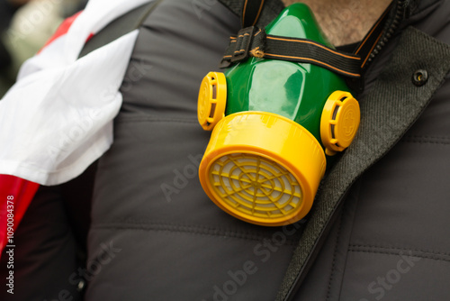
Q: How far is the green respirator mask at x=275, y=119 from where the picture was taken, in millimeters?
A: Looks like 384 millimeters.
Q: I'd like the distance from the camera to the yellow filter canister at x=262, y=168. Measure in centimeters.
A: Around 38.2 centimeters.
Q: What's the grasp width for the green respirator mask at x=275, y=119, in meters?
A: Probably around 0.105 meters.
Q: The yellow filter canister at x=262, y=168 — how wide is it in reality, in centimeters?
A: My estimate is 7.5 centimeters.
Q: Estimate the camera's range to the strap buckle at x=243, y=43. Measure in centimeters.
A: 42.8 centimeters.
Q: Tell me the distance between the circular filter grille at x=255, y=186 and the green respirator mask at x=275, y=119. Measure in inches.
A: The distance is about 1.8 inches.
